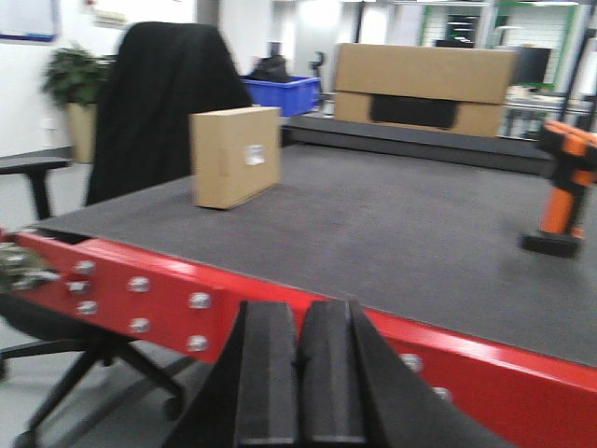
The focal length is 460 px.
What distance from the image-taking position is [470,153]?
3.930 feet

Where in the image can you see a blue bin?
[282, 93]

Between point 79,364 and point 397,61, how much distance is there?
4.729 feet

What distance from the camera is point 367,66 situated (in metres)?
1.640

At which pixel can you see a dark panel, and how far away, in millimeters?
(413, 111), 1710 millimeters

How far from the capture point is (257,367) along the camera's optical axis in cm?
8.9

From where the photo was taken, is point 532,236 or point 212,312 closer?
point 212,312

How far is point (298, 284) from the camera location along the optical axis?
0.482m

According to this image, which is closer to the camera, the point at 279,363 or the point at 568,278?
the point at 279,363

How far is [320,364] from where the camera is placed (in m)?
0.093

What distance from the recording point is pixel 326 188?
0.865 m

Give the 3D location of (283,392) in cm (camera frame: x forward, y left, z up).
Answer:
(8.3, 0.3, -3.3)

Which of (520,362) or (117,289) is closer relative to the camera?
(520,362)

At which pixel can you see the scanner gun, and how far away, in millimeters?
(566, 191), 608 millimeters

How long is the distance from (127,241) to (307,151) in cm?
70.9

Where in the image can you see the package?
[235,155]

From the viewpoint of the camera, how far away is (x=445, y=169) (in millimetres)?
1114

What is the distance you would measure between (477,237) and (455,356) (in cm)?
32.8

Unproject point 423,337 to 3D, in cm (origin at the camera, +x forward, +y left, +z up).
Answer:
(39.6, -10.7, -11.1)

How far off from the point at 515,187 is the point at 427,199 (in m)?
0.268

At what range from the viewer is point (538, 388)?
1.188ft
